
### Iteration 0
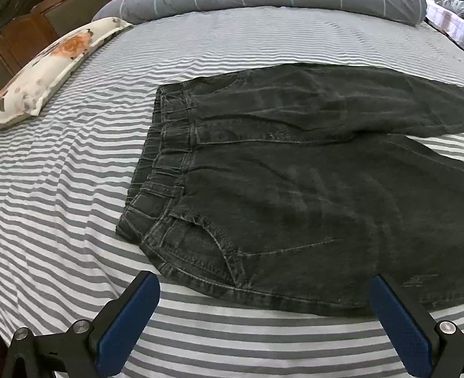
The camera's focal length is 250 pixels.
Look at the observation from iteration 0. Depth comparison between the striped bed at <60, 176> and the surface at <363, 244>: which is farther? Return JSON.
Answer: {"answer": "striped bed at <60, 176>"}
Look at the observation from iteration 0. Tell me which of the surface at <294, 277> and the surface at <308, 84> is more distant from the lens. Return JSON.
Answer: {"answer": "surface at <308, 84>"}

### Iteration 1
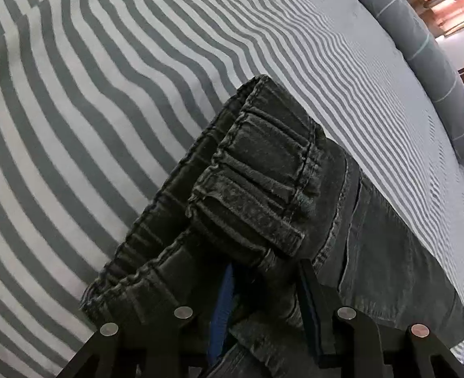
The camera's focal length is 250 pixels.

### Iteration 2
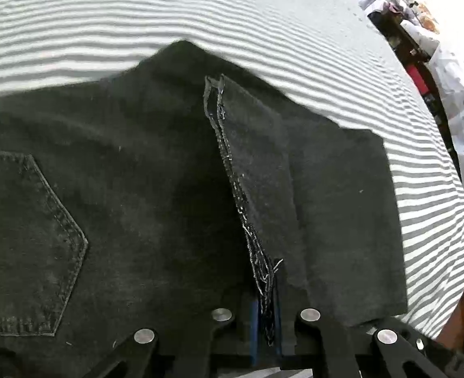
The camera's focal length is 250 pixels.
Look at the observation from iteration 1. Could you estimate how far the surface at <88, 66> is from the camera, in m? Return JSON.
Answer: {"answer_m": 0.112}

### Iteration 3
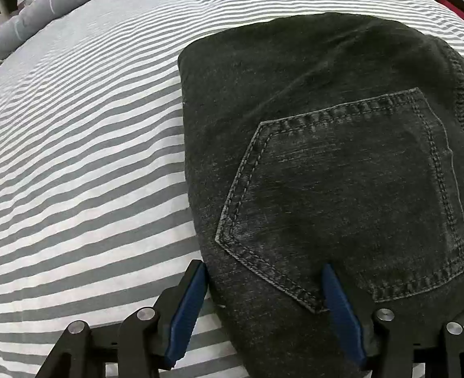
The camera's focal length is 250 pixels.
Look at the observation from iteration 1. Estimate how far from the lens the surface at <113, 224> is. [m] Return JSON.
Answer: {"answer_m": 0.103}
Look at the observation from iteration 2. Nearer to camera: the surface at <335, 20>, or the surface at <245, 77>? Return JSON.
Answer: {"answer": "surface at <245, 77>"}
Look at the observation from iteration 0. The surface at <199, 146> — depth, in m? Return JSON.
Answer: {"answer_m": 0.333}
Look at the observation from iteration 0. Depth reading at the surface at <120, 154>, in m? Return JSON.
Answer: {"answer_m": 0.354}
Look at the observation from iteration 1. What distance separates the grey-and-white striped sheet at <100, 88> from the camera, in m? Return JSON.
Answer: {"answer_m": 0.114}
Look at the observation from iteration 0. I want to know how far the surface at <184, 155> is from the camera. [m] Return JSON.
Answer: {"answer_m": 0.327}
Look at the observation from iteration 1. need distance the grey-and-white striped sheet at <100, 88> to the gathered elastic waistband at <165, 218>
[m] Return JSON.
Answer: {"answer_m": 0.079}
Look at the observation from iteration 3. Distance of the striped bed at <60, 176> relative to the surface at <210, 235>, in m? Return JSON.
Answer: {"answer_m": 0.149}
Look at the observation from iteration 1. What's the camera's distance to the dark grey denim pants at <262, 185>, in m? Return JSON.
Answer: {"answer_m": 0.111}
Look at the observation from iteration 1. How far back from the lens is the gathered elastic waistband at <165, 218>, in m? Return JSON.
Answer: {"answer_m": 0.112}
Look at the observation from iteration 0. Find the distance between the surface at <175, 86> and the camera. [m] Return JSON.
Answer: {"answer_m": 0.417}
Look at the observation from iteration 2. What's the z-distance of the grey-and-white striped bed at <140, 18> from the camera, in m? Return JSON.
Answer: {"answer_m": 0.217}
